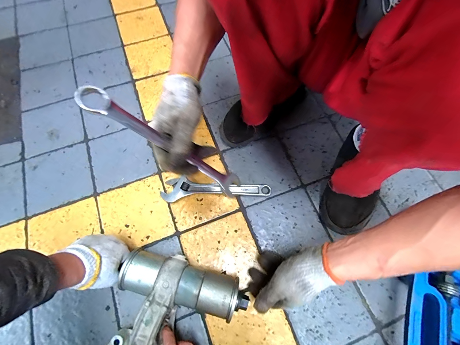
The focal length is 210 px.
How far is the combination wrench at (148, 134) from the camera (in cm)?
30.9
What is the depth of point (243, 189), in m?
0.490
